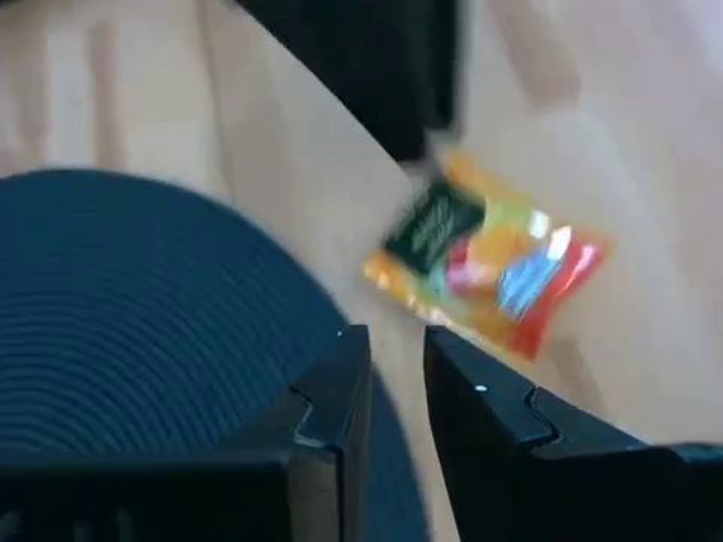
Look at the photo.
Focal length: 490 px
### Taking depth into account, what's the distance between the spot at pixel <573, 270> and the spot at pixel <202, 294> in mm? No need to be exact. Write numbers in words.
one hundred fifty-six millimetres

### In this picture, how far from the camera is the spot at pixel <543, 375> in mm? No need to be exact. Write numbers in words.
one hundred eighty-two millimetres

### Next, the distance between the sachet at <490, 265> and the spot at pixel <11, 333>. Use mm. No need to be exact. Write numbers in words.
two hundred twenty-six millimetres

